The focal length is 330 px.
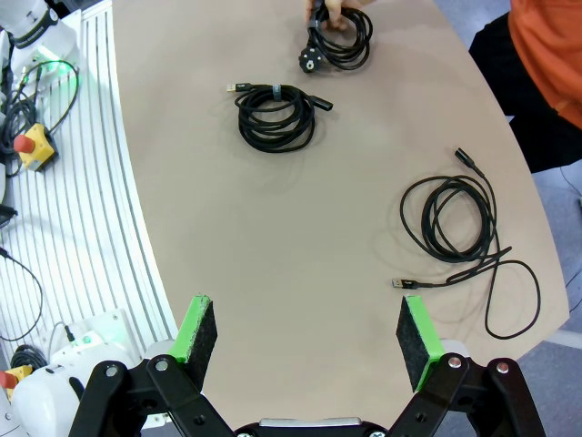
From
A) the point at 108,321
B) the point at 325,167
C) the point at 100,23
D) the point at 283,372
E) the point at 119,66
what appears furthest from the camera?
the point at 100,23

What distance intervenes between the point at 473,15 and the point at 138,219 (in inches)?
82.44

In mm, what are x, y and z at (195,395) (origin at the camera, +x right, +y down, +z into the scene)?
(-28, 49, 85)

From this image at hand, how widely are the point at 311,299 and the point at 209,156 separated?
0.239 metres

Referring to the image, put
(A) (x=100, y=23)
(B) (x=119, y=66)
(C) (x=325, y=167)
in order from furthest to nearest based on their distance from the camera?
(A) (x=100, y=23), (B) (x=119, y=66), (C) (x=325, y=167)

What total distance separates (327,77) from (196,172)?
23.9cm

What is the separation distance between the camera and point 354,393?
0.404 meters

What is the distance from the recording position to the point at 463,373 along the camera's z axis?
89 mm

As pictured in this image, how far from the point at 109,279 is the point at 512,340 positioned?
712 millimetres

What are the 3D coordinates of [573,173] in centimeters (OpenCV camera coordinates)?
(157.5, -29.1, 135.5)

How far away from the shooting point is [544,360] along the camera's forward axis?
1.239m

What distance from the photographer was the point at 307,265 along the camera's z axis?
42.8 cm

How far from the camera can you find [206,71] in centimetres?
47.0

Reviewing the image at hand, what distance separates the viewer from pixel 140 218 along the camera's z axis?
0.584 m

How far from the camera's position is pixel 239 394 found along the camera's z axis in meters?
0.403

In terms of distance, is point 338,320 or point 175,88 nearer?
point 338,320

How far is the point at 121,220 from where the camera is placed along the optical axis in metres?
0.584

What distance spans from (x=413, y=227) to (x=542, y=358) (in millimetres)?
1523

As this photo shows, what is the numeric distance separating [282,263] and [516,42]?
0.609 meters

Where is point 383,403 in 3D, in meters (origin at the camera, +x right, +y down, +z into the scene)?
(0.127, 0.245, 0.401)

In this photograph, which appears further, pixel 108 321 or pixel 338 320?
pixel 108 321

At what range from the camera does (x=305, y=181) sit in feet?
1.456

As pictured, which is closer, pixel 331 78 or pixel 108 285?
pixel 331 78
